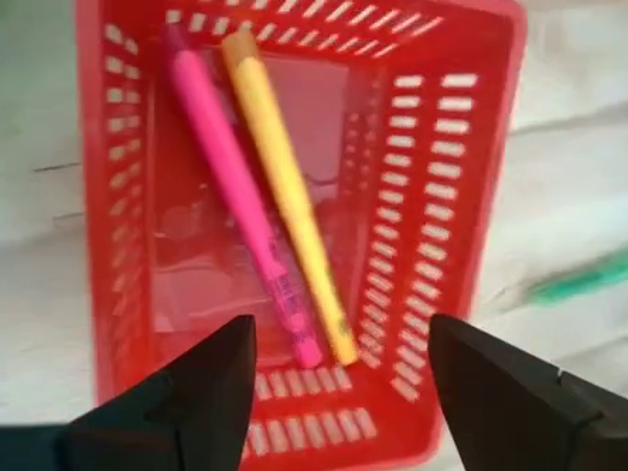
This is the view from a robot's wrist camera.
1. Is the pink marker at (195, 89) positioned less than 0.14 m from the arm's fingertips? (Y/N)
Y
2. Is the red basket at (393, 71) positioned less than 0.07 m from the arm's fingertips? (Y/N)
N
